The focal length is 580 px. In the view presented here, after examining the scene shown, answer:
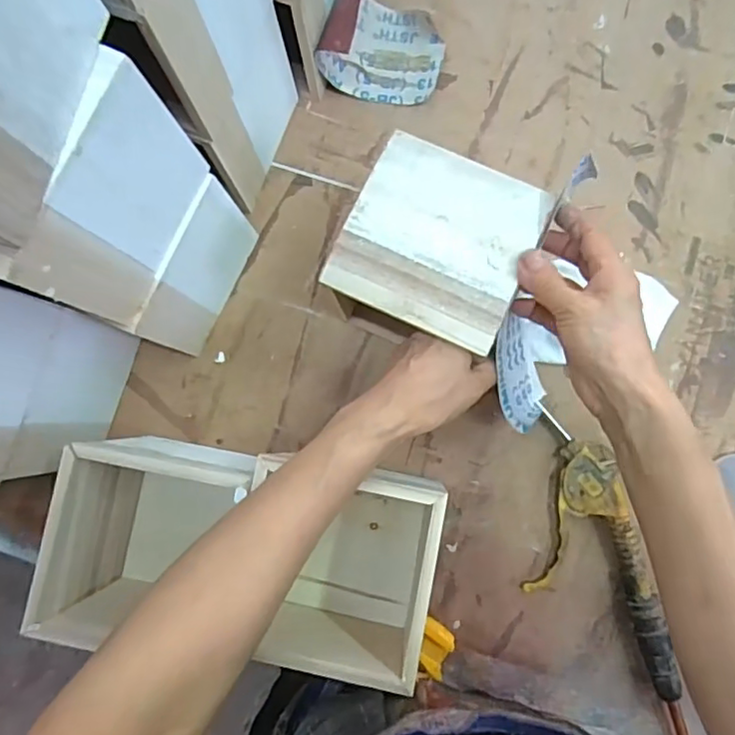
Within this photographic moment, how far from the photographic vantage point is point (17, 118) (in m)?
0.236

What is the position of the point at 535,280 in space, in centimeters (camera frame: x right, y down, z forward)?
(10.5, -5.4, 35.6)

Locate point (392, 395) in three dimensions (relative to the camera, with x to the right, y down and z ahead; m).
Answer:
(0.016, 0.017, 0.345)

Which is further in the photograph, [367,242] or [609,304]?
[367,242]

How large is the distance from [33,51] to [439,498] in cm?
29.8

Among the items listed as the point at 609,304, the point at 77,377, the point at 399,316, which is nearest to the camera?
the point at 609,304

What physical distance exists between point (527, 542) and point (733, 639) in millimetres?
200

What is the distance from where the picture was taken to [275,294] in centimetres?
49.8

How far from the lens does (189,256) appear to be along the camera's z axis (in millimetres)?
405

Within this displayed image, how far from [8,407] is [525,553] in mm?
380

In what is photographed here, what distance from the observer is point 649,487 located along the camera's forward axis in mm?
311

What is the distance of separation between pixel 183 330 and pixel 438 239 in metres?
0.209

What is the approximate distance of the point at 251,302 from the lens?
0.499 m

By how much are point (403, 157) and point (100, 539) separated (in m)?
0.345

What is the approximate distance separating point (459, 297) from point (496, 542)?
0.218 m

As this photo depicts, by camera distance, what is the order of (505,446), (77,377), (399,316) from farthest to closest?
(505,446) → (77,377) → (399,316)

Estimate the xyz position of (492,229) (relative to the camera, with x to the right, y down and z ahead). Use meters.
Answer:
(0.081, -0.089, 0.372)

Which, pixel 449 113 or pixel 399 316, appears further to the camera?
pixel 449 113

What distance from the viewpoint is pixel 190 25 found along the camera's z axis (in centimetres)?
31.8

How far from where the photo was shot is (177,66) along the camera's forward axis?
12.58 inches

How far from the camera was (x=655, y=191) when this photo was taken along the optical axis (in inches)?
19.32

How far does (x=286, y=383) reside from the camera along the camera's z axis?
49.3 centimetres

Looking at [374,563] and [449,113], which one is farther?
[449,113]
